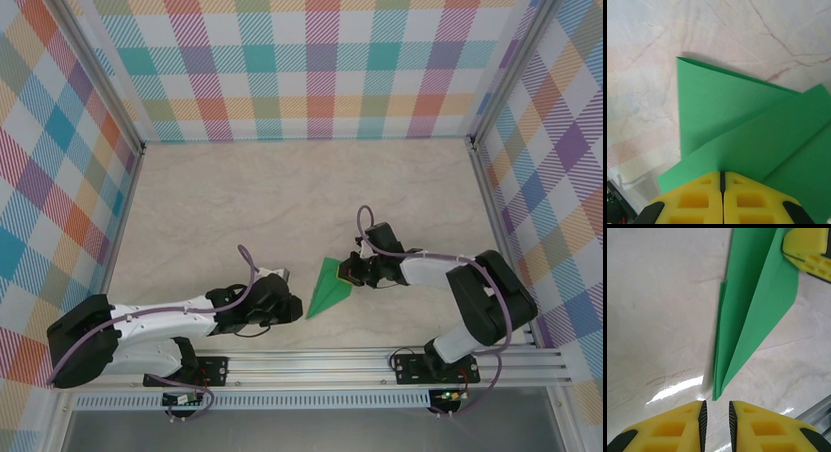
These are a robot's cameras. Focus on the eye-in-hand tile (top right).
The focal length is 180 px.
[request] From this vantage point, how far off is the green folds @ column 759, row 126 (centimetres)?
[reply] 7.8 centimeters.
[request] Determine whether pixel column 679, row 70 is located at a distance greater than 5.5 centimeters from the camera. (Y/N)
[reply] Y.
[request] Work out how far pixel column 786, row 182 is from the camera's viewpoint. Give it in centimetres.
[reply] 7.8 centimeters.
[request] Measure the straight-line distance from pixel column 658, row 95 to the green folds @ column 759, row 126. Give it in centimetres.
[reply] 9.0 centimeters.
[request] delta depth pixel column 658, row 95 vs pixel column 734, row 178 (centimetres)?
[reply] 5.9 centimeters.
[request] What distance is pixel column 751, row 91 from the camera at (centimetres)?
[reply] 7.6 centimeters.
[request] Find the depth of pixel column 607, row 71. Give it in centimetres.
[reply] 20.9 centimeters.
